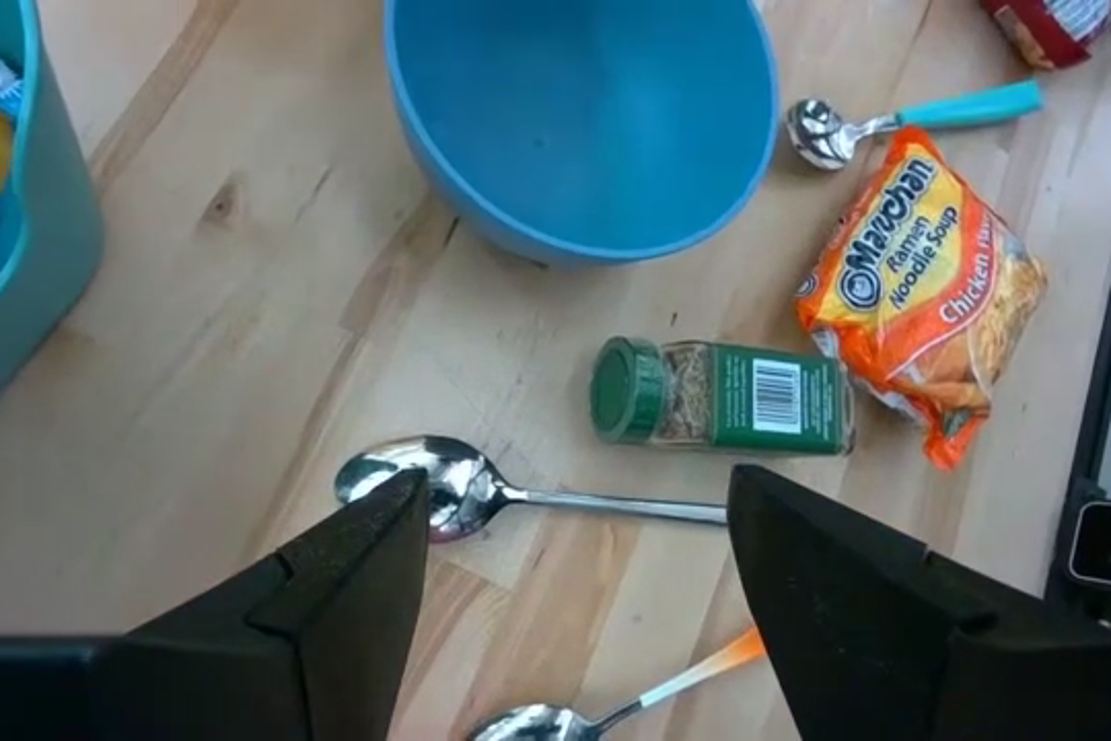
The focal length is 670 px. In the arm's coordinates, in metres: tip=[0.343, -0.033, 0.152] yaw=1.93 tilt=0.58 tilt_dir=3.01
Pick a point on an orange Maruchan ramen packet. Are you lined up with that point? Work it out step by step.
Orange Maruchan ramen packet: at (920, 291)
Going straight down, the gripper lands at: (426, 485)
Error right in the picture: about 0.221 m
Error up in the picture: about 0.089 m
Picture right, in the arm's axes = (cos(yaw), sin(yaw)) = (cos(1.93), sin(1.93)) = (-0.352, 0.936)
Picture up, in the arm's axes = (-sin(yaw), cos(yaw)) = (-0.936, -0.352)
Move = error right * picture right + error up * picture up = 0.221 * (-0.352, 0.936) + 0.089 * (-0.936, -0.352) = (-0.161, 0.176) m
Goal = tip + move = (0.343, -0.033) + (-0.161, 0.176) = (0.182, 0.143) m
Length of the move = sqrt((-0.161)^2 + 0.176^2) = 0.239 m
Lined up (within 0.02 m)? 0.239 >= 0.02, so no
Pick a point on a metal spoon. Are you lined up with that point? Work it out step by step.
Metal spoon: at (472, 492)
Going straight down, the gripper lands at: (426, 485)
Error right in the picture: about 0.017 m
Error up in the picture: about -0.002 m
Picture right, in the arm's axes = (cos(yaw), sin(yaw)) = (cos(1.93), sin(1.93)) = (-0.352, 0.936)
Picture up, in the arm's axes = (-sin(yaw), cos(yaw)) = (-0.936, -0.352)
Move = error right * picture right + error up * picture up = 0.017 * (-0.352, 0.936) + (-0.002) * (-0.936, -0.352) = (-0.004, 0.017) m
Goal = tip + move = (0.343, -0.033) + (-0.004, 0.017) = (0.339, -0.016) m
Length of the move = sqrt((-0.004)^2 + 0.017^2) = 0.017 m
Lined up (within 0.02 m)? 0.017 < 0.02, so yes
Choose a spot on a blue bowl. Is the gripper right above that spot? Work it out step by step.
Blue bowl: at (587, 106)
Going straight down, the gripper lands at: (426, 485)
Error right in the picture: about 0.067 m
Error up in the picture: about 0.170 m
Picture right, in the arm's axes = (cos(yaw), sin(yaw)) = (cos(1.93), sin(1.93)) = (-0.352, 0.936)
Picture up, in the arm's axes = (-sin(yaw), cos(yaw)) = (-0.936, -0.352)
Move = error right * picture right + error up * picture up = 0.067 * (-0.352, 0.936) + 0.170 * (-0.936, -0.352) = (-0.183, 0.003) m
Goal = tip + move = (0.343, -0.033) + (-0.183, 0.003) = (0.160, -0.030) m
Length of the move = sqrt((-0.183)^2 + 0.003^2) = 0.183 m
Lined up (within 0.02 m)? 0.183 >= 0.02, so no
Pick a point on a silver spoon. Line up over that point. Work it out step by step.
Silver spoon: at (826, 136)
Going straight down, the gripper lands at: (426, 485)
Error right in the picture: about 0.195 m
Error up in the picture: about 0.173 m
Picture right, in the arm's axes = (cos(yaw), sin(yaw)) = (cos(1.93), sin(1.93)) = (-0.352, 0.936)
Picture up, in the arm's axes = (-sin(yaw), cos(yaw)) = (-0.936, -0.352)
Move = error right * picture right + error up * picture up = 0.195 * (-0.352, 0.936) + 0.173 * (-0.936, -0.352) = (-0.231, 0.122) m
Goal = tip + move = (0.343, -0.033) + (-0.231, 0.122) = (0.112, 0.089) m
Length of the move = sqrt((-0.231)^2 + 0.122^2) = 0.261 m
Lined up before the move (within 0.02 m)? 0.261 >= 0.02, so no
